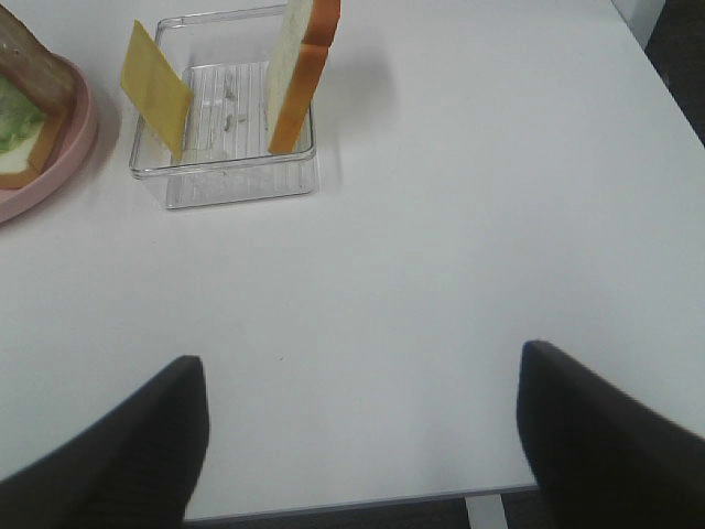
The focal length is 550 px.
### How far from the camera would you say point (318, 457) is?
0.319 meters.

### From the camera's viewpoint, is point (414, 227) closer in than point (55, 443)?
Nope.

### Has point (389, 112) got more than 0.3 meters of space between it and the camera?
Yep.

### So which is further, point (10, 77) or point (537, 312)?
Point (10, 77).

### Let me know the depth of point (140, 229).
0.422 meters.

### Next, the distance between point (10, 77) and point (537, 312).
0.447 meters.

### what is distance between point (140, 229) and point (55, 443)
0.158 meters.

